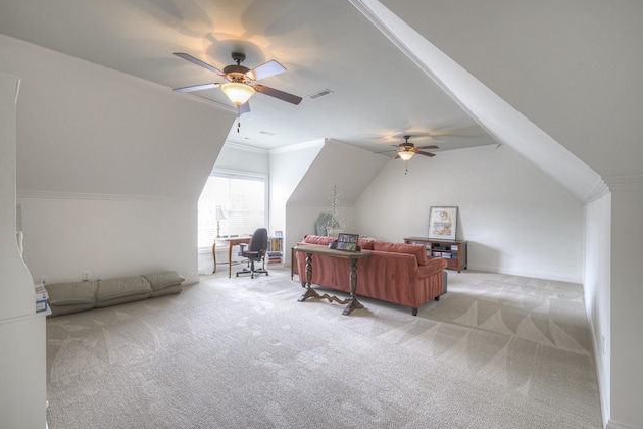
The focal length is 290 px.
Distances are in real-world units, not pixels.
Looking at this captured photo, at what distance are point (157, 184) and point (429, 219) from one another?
6.29 meters

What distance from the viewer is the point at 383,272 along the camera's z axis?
4.17 metres

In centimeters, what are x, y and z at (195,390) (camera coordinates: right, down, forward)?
(-98, 137, 226)

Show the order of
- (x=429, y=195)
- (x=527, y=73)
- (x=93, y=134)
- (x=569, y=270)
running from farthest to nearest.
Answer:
(x=429, y=195) > (x=569, y=270) > (x=93, y=134) > (x=527, y=73)

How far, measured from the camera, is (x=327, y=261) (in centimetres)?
492

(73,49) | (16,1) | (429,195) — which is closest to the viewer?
(16,1)

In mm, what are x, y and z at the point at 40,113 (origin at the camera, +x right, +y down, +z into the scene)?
(-3185, -1139, 3294)

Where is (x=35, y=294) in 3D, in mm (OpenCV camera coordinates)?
(-1586, 444, 1609)

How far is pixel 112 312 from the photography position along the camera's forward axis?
398cm

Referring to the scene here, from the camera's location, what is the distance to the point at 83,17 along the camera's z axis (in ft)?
7.89

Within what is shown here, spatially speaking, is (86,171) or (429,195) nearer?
(86,171)

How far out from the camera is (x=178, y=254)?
17.4 ft

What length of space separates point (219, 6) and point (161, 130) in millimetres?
2519

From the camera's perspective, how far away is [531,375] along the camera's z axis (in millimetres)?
2528

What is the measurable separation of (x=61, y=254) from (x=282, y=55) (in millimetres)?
4149

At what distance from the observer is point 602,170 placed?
176 centimetres

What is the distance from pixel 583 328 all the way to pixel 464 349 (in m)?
1.78

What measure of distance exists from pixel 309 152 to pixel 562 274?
5.89m

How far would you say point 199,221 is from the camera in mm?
6408

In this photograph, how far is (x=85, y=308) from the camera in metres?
3.98

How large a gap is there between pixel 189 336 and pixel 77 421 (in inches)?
51.3

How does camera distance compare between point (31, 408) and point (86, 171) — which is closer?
point (31, 408)
